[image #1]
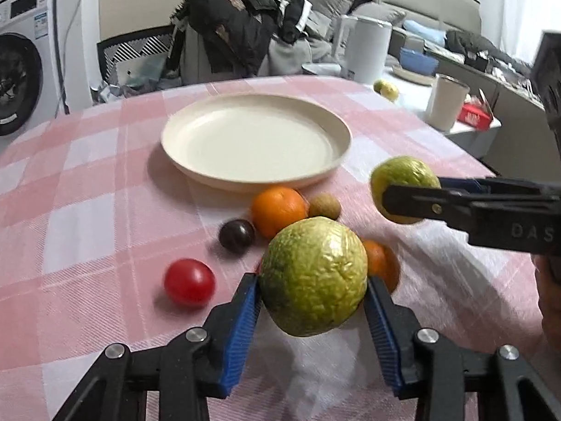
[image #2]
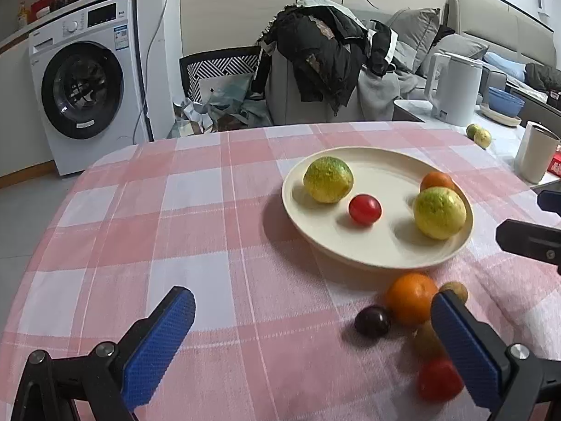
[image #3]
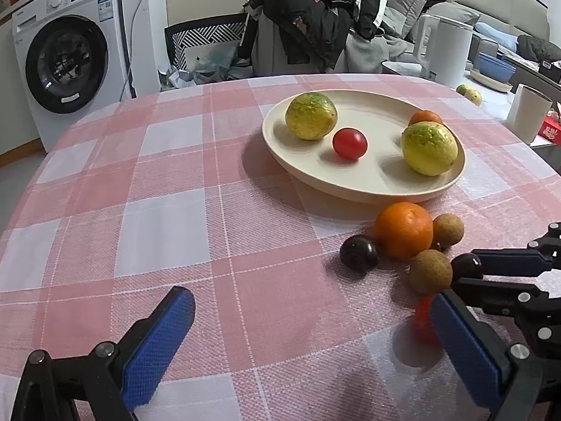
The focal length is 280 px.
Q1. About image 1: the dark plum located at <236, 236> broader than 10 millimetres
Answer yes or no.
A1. yes

